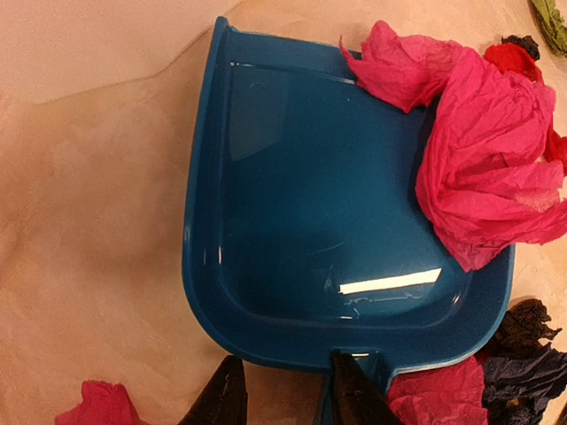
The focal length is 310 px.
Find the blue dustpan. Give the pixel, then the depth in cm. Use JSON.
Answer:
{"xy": [310, 221], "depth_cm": 10.8}

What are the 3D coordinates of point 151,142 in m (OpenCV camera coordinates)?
(-0.050, -0.027, 0.110)

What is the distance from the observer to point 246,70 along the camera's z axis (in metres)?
0.110

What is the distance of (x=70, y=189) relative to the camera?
10.5cm

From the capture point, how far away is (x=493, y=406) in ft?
0.295

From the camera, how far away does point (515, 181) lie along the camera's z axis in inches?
3.39

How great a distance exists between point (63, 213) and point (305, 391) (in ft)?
0.390

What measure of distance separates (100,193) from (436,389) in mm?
139

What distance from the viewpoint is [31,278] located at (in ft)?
0.331

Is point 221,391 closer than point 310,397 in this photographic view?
Yes

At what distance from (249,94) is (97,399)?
13.5 centimetres

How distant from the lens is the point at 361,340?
0.322 ft

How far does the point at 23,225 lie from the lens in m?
0.102

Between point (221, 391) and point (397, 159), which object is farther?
point (397, 159)

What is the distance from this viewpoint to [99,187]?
107 millimetres

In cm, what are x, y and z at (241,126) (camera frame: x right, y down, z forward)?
(-1.5, -3.1, 10.8)

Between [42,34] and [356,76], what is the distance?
15.5 centimetres
